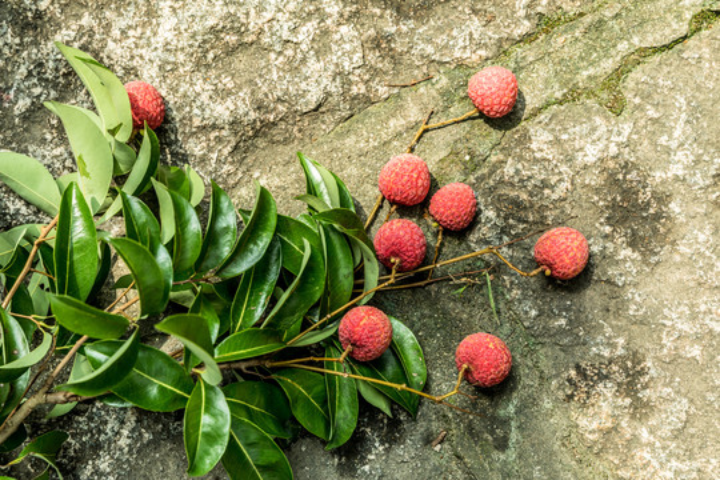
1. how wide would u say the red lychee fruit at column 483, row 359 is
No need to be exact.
30 mm
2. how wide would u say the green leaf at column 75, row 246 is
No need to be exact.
22 mm
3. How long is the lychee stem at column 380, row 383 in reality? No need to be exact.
124 mm
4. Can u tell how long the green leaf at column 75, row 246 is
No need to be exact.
62 mm
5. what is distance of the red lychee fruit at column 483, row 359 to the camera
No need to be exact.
571 mm
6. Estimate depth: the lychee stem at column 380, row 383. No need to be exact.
580 mm
